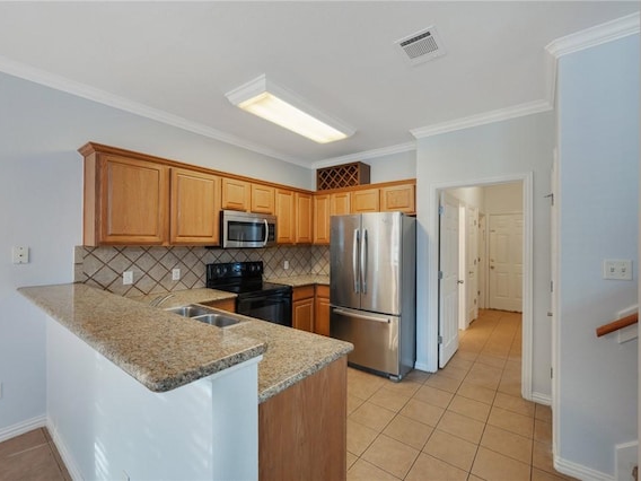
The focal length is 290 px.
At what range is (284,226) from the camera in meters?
3.74

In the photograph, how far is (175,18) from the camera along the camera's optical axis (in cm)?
163

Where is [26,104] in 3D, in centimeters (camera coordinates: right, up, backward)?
(-216, 100, -219)

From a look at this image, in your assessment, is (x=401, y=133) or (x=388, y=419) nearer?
(x=388, y=419)

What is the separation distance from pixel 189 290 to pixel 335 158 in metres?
2.68

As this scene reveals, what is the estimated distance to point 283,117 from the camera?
267cm

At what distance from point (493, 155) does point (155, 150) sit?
10.7 ft

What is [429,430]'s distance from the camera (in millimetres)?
2144

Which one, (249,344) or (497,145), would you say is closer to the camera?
(249,344)

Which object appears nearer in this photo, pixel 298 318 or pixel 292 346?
pixel 292 346

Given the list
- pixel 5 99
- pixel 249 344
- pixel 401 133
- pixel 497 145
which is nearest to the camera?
pixel 249 344

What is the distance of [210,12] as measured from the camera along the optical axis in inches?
62.6

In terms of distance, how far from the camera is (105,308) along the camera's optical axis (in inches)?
54.7

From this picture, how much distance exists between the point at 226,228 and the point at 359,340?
6.14ft

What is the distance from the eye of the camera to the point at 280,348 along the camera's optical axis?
125 centimetres

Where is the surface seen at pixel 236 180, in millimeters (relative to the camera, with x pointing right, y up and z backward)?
(-902, 654, -3153)

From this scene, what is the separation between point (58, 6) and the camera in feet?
5.24

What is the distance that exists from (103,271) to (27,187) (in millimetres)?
787

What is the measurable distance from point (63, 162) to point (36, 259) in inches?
30.4

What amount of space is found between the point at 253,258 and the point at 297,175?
57.2 inches

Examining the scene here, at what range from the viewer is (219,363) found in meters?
0.71

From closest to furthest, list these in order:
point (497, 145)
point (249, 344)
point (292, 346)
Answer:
1. point (249, 344)
2. point (292, 346)
3. point (497, 145)

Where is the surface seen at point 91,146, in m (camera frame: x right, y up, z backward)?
(-1.70, 0.71, -2.21)
